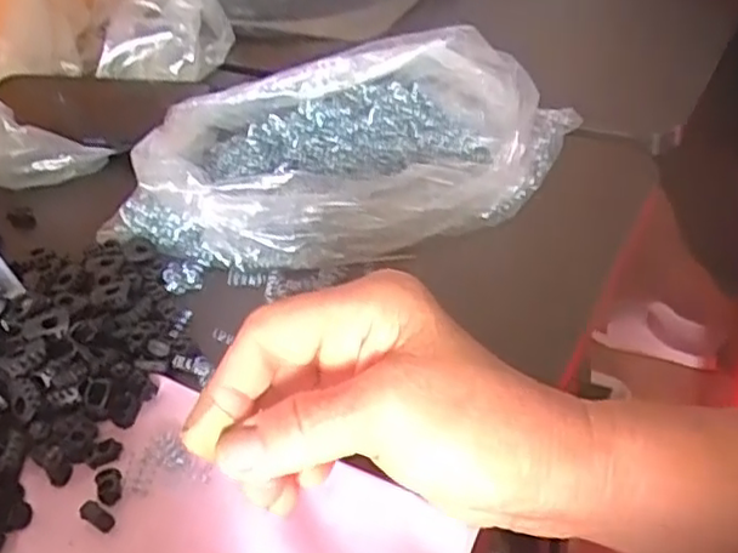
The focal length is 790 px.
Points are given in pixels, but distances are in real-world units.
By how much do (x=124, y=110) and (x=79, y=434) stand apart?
0.312m

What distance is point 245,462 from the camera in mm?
261

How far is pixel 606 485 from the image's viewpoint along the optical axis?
25.9 cm

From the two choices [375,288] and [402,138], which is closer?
[375,288]

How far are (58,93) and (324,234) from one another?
0.304 m

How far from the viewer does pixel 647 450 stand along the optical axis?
262 mm

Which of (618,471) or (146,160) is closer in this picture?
(618,471)

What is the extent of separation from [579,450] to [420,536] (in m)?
0.073

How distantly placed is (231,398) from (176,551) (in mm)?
79

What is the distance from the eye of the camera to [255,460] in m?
0.260

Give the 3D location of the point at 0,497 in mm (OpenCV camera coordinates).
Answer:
(-149, 90, 318)

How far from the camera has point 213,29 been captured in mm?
606

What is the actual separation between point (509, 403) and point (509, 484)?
26 millimetres

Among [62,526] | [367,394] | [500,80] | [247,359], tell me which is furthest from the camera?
[500,80]

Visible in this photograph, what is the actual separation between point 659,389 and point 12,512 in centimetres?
113.0

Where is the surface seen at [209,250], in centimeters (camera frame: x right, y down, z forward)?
(-8.5, -1.4, 41.8)

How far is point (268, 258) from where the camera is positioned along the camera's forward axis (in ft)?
1.337

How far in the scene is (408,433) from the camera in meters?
0.244

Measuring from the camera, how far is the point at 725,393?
3.690 ft

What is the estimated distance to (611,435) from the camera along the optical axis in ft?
0.866

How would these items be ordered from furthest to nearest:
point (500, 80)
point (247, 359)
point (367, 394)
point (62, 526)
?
point (500, 80)
point (62, 526)
point (247, 359)
point (367, 394)

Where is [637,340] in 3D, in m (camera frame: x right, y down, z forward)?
(0.431, 0.102, 1.262)

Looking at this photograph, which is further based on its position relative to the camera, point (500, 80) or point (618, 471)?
point (500, 80)
